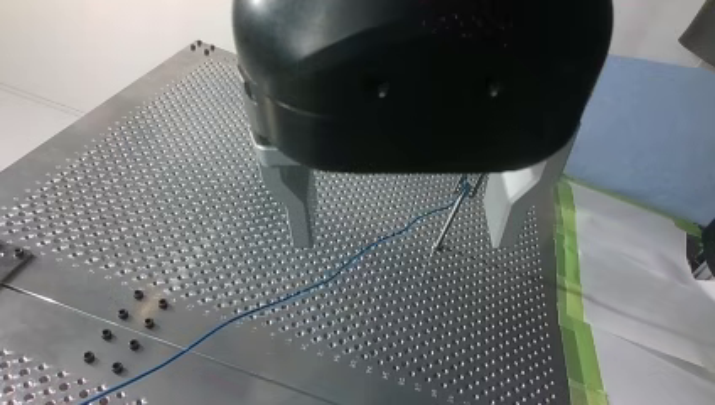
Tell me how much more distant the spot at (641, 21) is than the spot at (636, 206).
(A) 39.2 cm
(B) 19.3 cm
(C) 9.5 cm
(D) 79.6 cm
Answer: (A) 39.2 cm
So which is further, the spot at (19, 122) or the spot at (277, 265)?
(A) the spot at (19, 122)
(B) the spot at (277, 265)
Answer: (A) the spot at (19, 122)
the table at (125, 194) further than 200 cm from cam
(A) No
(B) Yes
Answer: (A) No
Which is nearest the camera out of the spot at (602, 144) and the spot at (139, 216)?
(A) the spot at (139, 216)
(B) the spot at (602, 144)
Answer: (A) the spot at (139, 216)
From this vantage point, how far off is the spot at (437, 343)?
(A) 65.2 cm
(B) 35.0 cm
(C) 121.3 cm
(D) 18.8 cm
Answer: (A) 65.2 cm
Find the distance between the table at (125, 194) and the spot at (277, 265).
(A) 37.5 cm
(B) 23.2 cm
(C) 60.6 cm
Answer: (B) 23.2 cm
